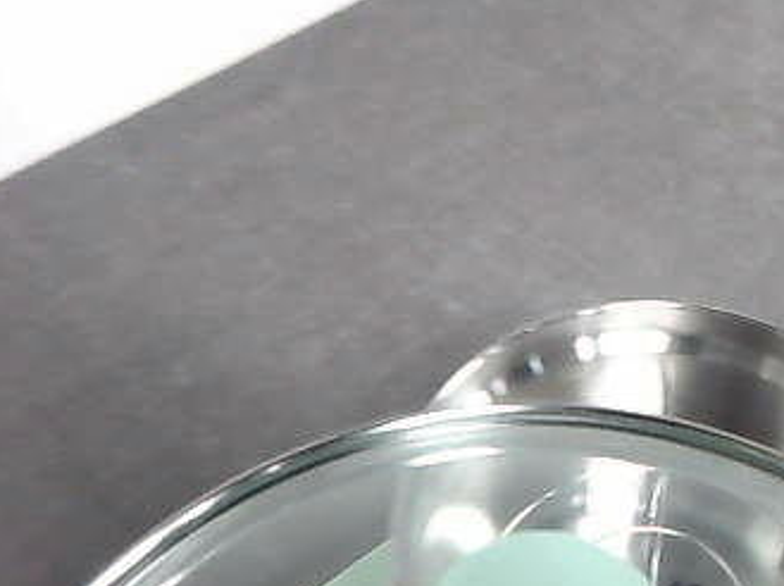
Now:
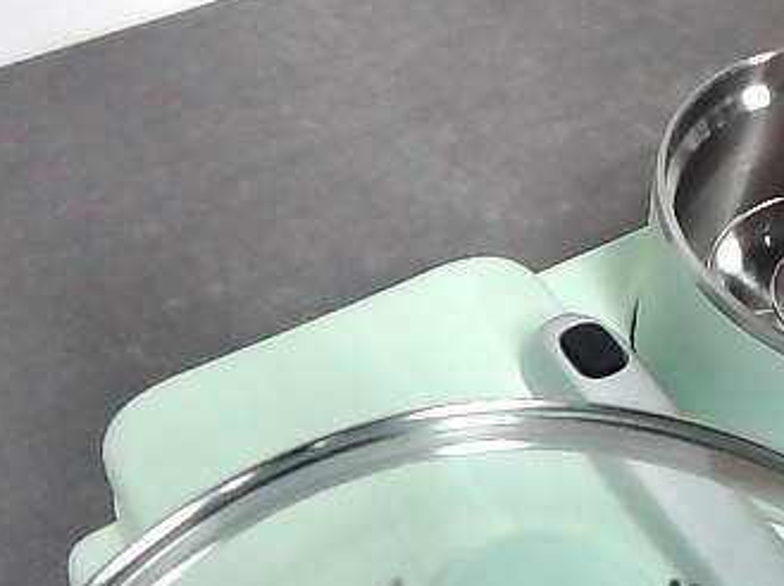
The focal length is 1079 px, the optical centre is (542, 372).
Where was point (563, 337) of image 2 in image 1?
out of view
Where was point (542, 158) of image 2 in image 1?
[296, 390]
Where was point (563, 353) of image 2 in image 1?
out of view
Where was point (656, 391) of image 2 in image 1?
out of view
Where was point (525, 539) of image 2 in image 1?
moved
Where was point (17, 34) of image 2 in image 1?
out of view
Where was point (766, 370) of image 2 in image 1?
out of view
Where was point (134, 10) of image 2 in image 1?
out of view
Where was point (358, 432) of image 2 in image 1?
moved
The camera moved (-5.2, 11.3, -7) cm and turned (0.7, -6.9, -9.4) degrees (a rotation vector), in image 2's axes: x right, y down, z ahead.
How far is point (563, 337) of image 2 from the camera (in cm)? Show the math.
Same point in image 1: out of view, so can't triangulate
Estimated depth: about 34.2 cm
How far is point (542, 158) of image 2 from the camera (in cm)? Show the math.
Same point in image 1: (296, 390)
Lens distortion: small
Without the rotation = (296, 390) rotated by (-0.7, 6.9, 9.4) degrees = (428, 374)
Parallax in y = 374 - 158 = 216 px
Pixels from centre = 374 - 372 = 2 px
Depth = (focal length * move down - pixels from centre * move ahead) / parallax = (1079 * 11.3 - 2 * (-7)) / 216 = (12192.7 - (-14)) / 216 = 12206.7 / 216 = 56.5 cm
